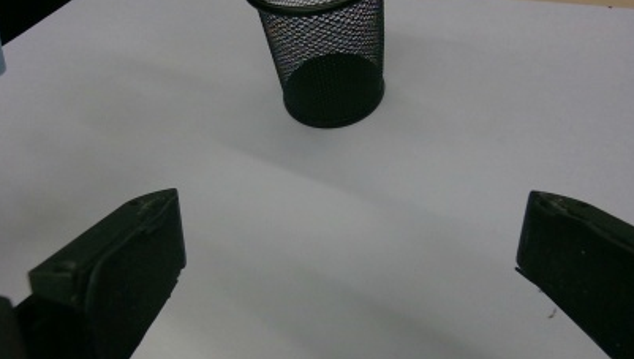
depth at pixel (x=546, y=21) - 11.4 inches
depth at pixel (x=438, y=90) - 10.5 inches
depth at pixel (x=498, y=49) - 11.1 inches
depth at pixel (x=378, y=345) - 6.9 inches
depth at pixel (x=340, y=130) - 10.2 inches
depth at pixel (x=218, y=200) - 9.5 inches
